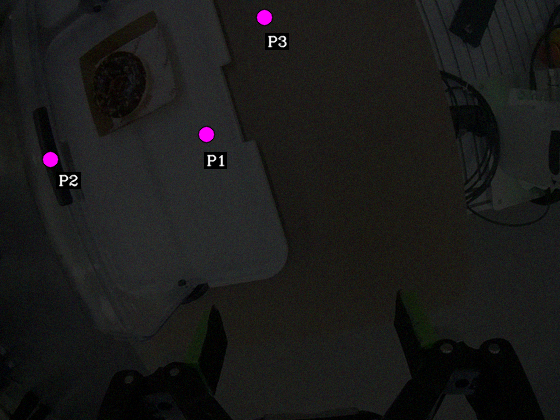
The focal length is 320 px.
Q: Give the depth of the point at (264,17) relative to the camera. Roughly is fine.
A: 0.34 metres
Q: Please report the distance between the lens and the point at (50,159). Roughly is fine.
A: 0.22 metres
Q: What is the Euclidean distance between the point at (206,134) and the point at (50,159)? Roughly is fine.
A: 0.21 metres
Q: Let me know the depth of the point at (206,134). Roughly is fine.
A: 0.39 metres
